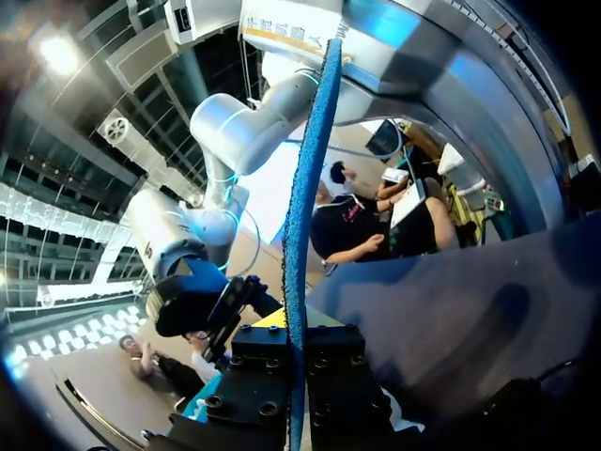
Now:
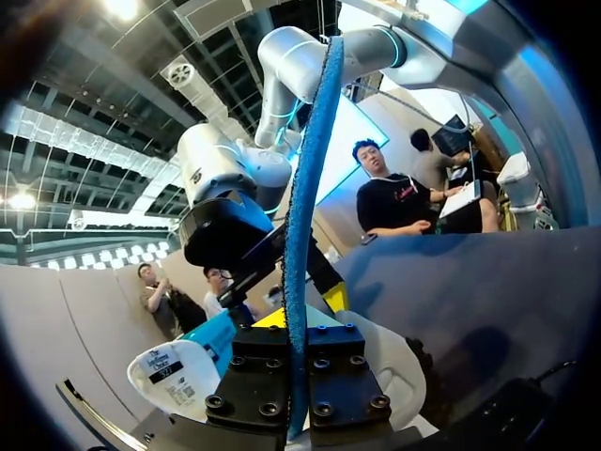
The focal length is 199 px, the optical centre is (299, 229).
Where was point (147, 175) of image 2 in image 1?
[101, 240]
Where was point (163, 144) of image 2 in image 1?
[110, 205]
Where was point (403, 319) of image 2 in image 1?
[379, 348]
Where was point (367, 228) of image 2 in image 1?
[326, 256]
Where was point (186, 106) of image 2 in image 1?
[125, 162]
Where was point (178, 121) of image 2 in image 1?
[121, 180]
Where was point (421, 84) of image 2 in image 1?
[350, 121]
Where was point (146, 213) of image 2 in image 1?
[109, 280]
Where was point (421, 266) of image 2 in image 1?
[383, 295]
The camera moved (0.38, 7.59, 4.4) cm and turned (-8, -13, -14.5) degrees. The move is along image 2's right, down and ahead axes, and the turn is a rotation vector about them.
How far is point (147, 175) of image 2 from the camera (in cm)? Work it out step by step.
Match in image 1: (101, 240)
Lens distortion: too large to triangulate
Estimated depth ≈ 444.0 cm
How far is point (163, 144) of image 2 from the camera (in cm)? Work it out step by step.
Match in image 1: (110, 205)
Lens distortion: too large to triangulate
Estimated depth ≈ 428.4 cm
